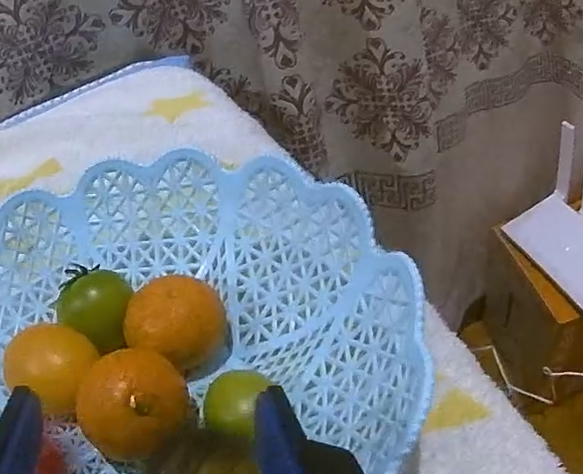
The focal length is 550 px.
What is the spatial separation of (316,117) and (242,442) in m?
0.44

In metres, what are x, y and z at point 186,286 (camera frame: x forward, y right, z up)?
(0.203, -0.039, -0.019)

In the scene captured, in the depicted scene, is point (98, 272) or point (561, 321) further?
point (561, 321)

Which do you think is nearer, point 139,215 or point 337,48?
point 139,215

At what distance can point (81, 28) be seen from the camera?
48.8 centimetres

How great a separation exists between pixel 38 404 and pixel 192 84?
0.34 metres

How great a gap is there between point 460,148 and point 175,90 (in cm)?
51.2

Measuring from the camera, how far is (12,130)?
15.23 inches

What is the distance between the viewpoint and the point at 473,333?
3.372 feet

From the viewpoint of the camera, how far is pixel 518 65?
2.549ft

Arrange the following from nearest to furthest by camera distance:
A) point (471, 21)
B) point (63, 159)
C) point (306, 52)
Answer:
1. point (63, 159)
2. point (306, 52)
3. point (471, 21)

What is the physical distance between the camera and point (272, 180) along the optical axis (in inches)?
8.58

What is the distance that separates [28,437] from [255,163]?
14.8 cm

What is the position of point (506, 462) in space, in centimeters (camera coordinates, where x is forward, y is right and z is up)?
(16.5, 7.7, -7.2)

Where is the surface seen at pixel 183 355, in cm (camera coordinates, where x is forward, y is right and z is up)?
(19.5, -3.9, -4.3)

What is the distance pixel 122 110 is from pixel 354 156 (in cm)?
32.1

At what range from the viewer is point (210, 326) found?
200 millimetres

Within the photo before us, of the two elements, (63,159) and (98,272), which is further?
(63,159)

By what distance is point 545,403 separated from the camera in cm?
87.1

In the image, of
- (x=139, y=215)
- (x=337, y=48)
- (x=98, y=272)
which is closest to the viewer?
(x=98, y=272)

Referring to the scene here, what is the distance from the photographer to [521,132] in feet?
2.77

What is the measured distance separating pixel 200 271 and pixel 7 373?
0.09 m

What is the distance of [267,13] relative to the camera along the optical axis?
45.8 centimetres
